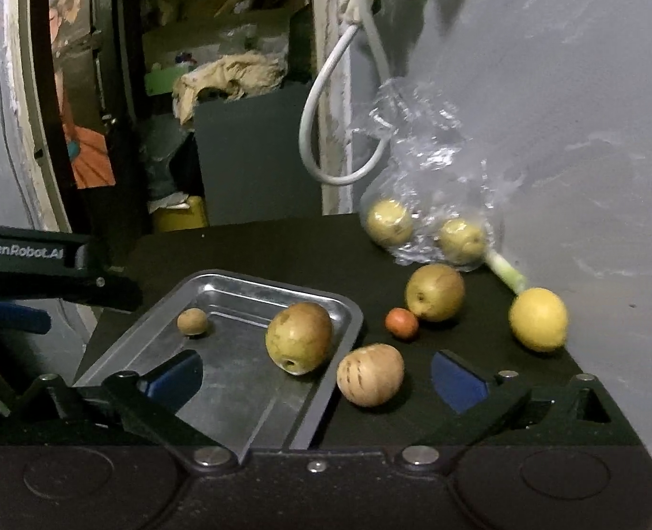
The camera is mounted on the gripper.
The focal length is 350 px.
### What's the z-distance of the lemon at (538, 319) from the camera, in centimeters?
26.9 cm

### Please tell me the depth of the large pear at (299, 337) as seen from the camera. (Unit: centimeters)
26.1 cm

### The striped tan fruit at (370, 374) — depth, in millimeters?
231 mm

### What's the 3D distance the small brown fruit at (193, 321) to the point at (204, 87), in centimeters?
120.0 cm

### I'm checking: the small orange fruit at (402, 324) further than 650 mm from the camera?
nope

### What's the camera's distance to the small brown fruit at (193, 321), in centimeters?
31.4 cm

